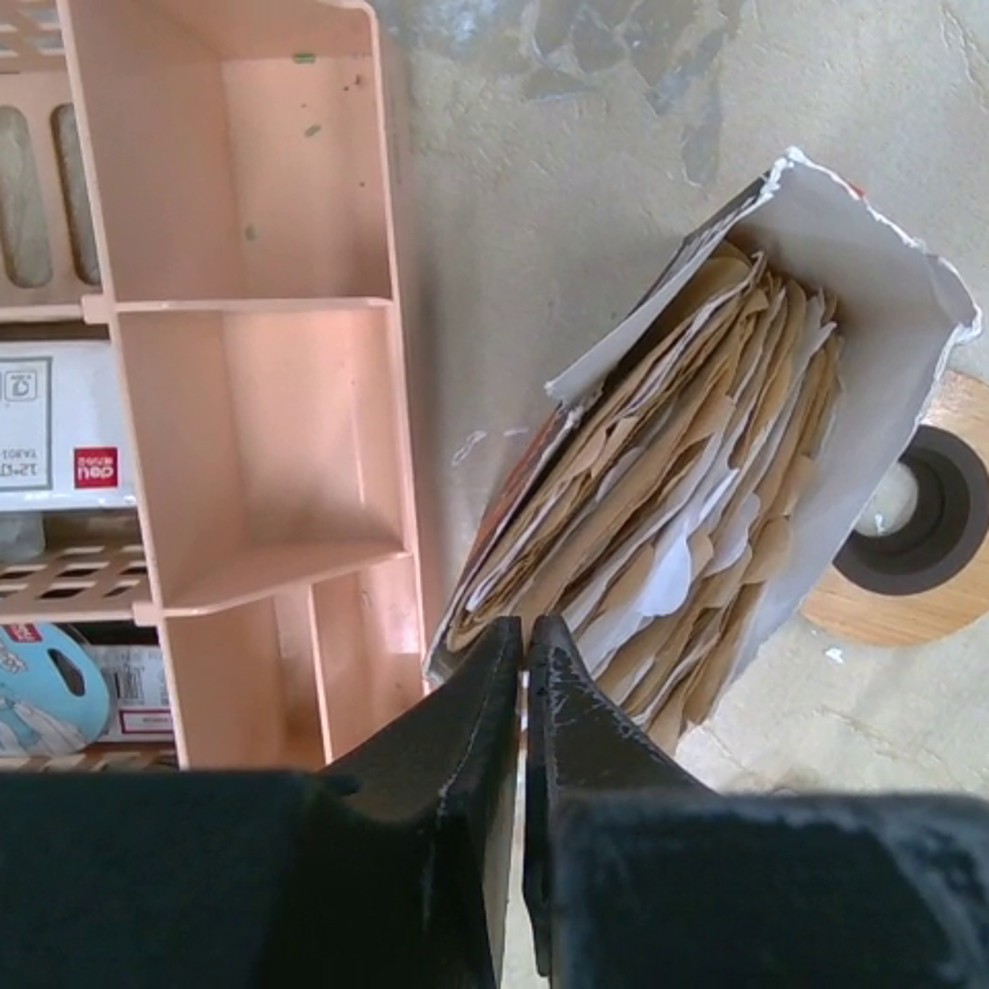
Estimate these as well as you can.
How much do the fingers need to go left or right to get in line with the peach organizer seen at [235, 118], in inches? Leave out the unit. Count right as positive.

-4.1

Which way, and how far, should the hand shift sideways to be centered on the box seen at [11, 423], in inches? Leave out the unit. Use signs: + is right.

-6.4

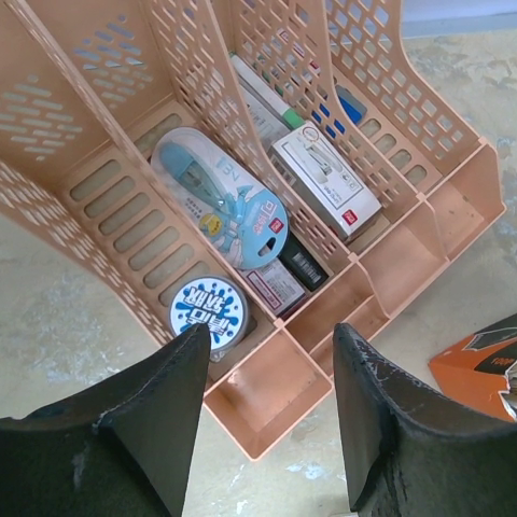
How much do the fingers need to go left or right to get in line with the peach desk organizer seen at [74, 183], in inches? Leave out the unit. Use signs: + is right.

-8.4

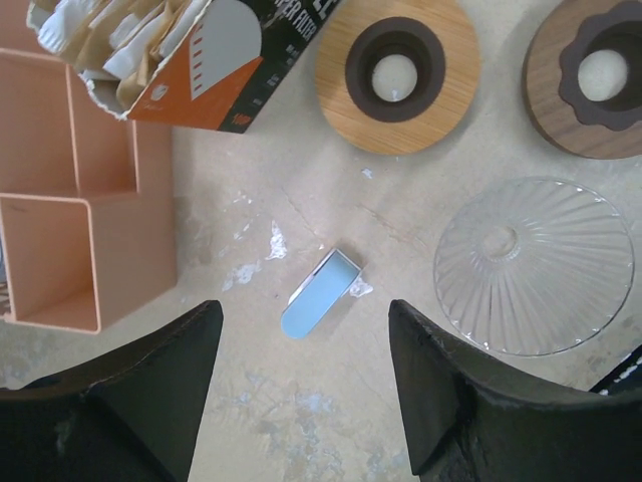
How much do the fingers need to go left or right to get in line with the peach organizer seen at [58, 261], in inches? Leave out the unit. Count right as positive.

-7.1

